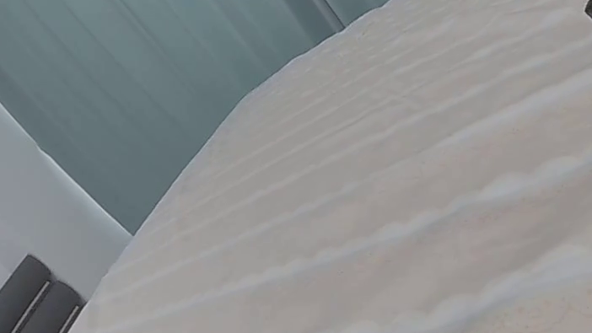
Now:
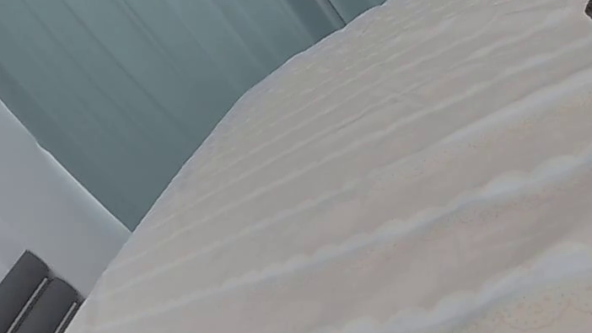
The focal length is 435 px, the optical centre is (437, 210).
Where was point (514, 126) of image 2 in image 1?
[515, 127]
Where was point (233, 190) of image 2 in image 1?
[233, 193]
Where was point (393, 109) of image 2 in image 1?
[393, 111]
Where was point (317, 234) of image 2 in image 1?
[317, 238]
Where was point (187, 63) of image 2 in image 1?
[188, 67]
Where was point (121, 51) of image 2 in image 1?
[121, 55]
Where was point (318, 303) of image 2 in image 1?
[318, 307]
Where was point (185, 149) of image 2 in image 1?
[186, 153]
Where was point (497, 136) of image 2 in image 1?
[498, 138]
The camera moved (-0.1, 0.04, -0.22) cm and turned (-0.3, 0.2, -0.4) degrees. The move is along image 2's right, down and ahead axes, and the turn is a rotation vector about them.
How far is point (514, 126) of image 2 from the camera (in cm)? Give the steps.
Same point in image 1: (515, 127)
Lens distortion: small
Corrected for the turn = (515, 127) rotated by (0.3, -0.2, 0.4) degrees = (514, 125)
Disparity in y = 125 - 126 = -1 px, too small to triangulate
Depth by eye ≈ 28.9 cm
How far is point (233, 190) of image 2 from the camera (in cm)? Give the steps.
Same point in image 1: (233, 193)
Lens distortion: too large to triangulate
Depth by eye ≈ 56.1 cm
